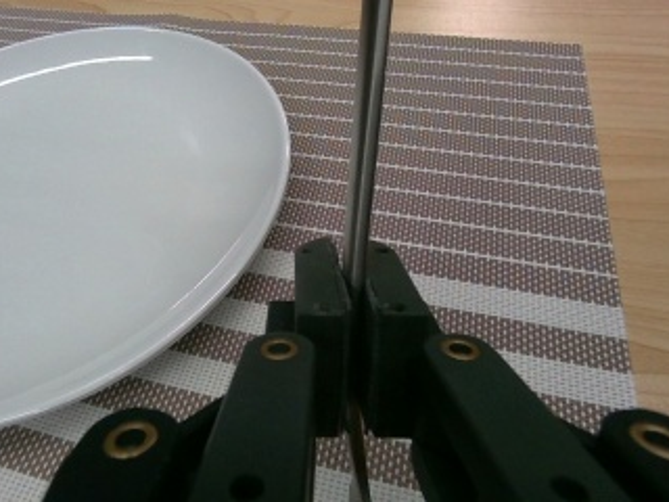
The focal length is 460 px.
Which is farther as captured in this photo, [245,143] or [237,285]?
[245,143]

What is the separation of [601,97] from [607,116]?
0.043 ft

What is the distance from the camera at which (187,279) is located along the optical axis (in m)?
0.154

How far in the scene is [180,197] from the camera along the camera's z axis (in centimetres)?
17.9

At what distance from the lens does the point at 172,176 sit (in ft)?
0.610

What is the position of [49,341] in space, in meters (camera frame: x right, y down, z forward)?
(-0.094, 0.030, 0.143)

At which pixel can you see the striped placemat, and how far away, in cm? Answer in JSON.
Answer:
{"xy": [488, 157], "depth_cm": 19.2}

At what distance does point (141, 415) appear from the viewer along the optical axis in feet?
0.186

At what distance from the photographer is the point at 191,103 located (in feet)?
0.683

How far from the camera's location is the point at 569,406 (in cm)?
13.5

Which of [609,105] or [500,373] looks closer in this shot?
[500,373]

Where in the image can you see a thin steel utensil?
(368, 126)

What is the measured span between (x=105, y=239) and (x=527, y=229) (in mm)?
158

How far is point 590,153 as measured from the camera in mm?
192

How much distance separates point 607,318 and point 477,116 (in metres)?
0.102

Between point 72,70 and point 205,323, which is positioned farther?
point 72,70

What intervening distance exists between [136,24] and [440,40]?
0.582 feet

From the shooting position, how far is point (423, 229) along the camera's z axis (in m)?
0.172

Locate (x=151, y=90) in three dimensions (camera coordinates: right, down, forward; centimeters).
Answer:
(-8.9, -7.8, 21.5)
